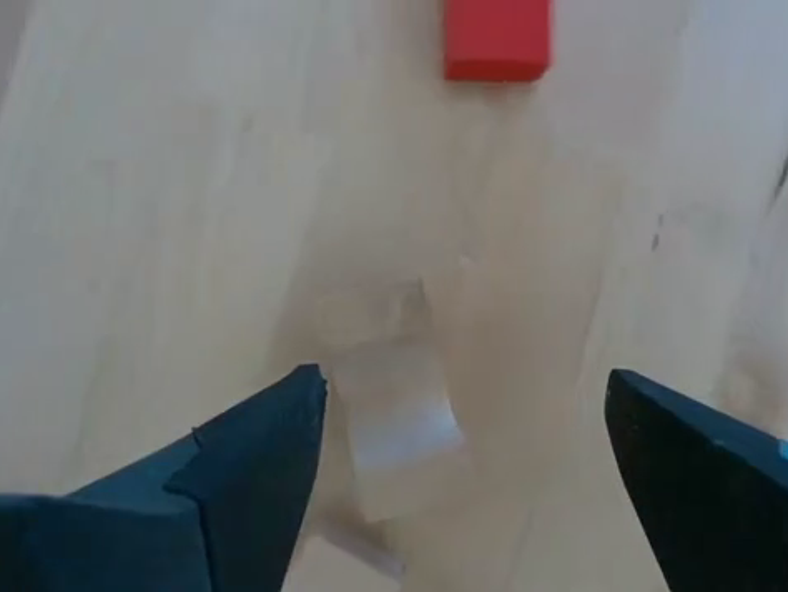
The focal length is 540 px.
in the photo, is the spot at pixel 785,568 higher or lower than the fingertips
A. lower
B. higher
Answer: A
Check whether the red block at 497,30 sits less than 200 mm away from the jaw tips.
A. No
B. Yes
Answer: B
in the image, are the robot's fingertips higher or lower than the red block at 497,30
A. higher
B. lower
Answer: B
